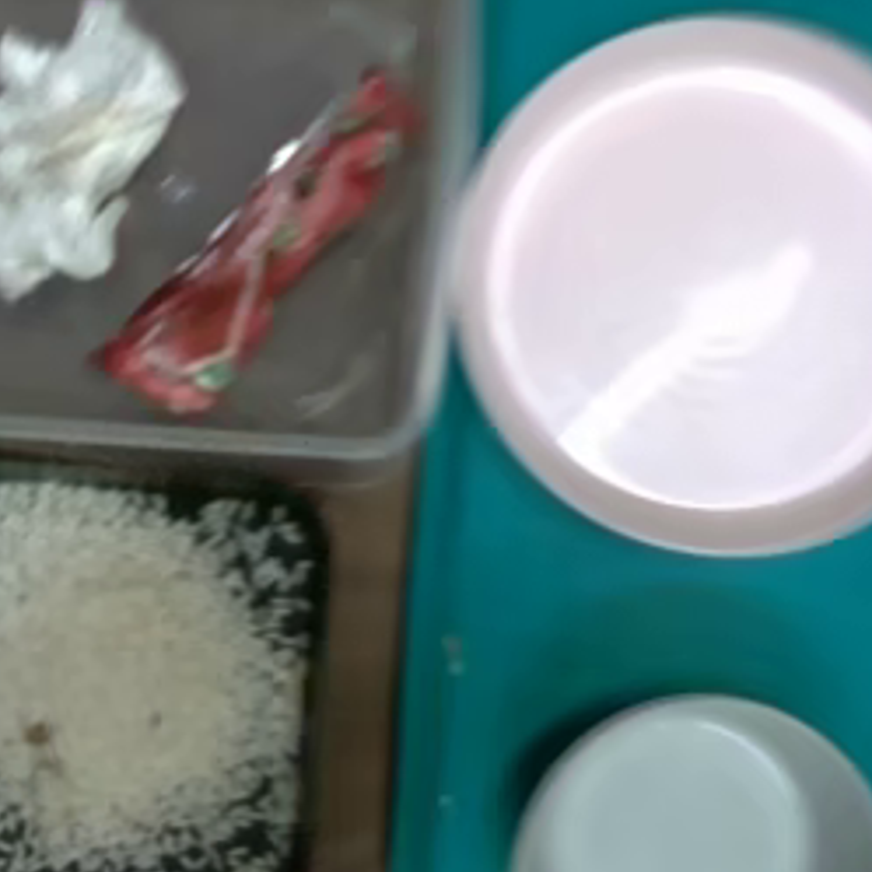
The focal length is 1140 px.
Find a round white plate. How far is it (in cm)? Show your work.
Location: (733, 267)
Endpoints: (730, 19), (730, 551)
Apparent size = 551 − 19 = 532 px
True size ≈ 18.6 cm
Distance = focal length × true size ÷ apparent size = 1140 × 18.6 ÷ 532 = 39.9 cm
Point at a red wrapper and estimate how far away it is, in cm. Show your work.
Location: (183, 348)
Endpoints: (140, 394), (407, 101)
Apparent size = √((407 − 140)² + (394 − 101)²) = 396 px
True size ≈ 13.3 cm
Distance = focal length × true size ÷ apparent size = 1140 × 13.3 ÷ 396 = 38.3 cm
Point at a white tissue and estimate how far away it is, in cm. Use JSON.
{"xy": [19, 159], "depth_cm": 36.0}
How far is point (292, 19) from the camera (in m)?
0.409
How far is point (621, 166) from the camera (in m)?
0.407
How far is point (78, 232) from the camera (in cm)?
35.9
